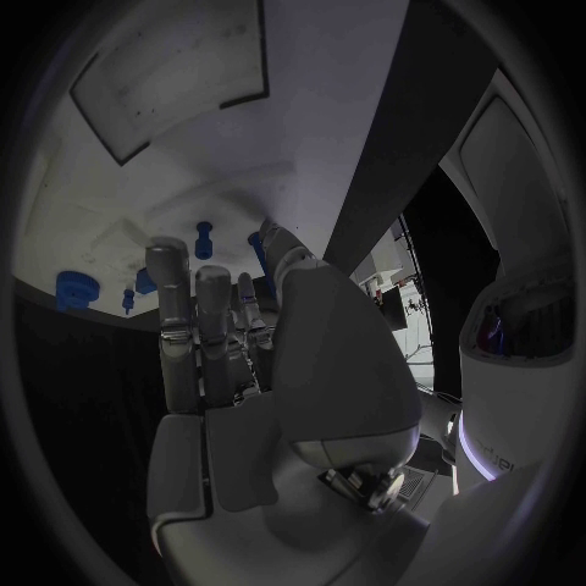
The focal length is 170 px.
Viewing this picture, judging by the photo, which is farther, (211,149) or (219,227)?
(219,227)

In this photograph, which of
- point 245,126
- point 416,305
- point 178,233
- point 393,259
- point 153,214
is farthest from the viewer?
point 416,305

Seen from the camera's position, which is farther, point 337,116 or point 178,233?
point 178,233

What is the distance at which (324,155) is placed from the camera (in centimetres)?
9.3

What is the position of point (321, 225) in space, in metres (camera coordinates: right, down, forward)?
(0.035, -0.057, 0.166)

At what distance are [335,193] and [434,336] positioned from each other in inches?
51.21

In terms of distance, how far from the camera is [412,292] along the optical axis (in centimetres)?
287.7

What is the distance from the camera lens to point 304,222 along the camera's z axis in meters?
0.154

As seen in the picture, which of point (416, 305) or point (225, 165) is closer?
point (225, 165)

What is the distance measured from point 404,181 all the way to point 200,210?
0.599 feet

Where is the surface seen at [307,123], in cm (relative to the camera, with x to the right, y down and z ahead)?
(1.0, -7.3, 7.2)

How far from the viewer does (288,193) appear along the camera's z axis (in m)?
0.110

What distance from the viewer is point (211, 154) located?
7.3 cm

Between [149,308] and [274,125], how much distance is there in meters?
0.301

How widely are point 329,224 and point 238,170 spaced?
109 millimetres

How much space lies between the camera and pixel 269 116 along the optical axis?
0.211 feet

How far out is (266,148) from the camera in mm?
80

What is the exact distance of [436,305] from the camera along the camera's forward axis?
915 millimetres

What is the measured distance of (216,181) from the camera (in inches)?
3.48

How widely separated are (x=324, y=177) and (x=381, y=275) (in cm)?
164.7

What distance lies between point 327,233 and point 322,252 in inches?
1.69

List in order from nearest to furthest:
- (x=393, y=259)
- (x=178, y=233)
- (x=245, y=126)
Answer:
1. (x=245, y=126)
2. (x=178, y=233)
3. (x=393, y=259)

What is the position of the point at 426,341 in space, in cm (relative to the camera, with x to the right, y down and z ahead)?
(276.5, 78.9, 256.7)
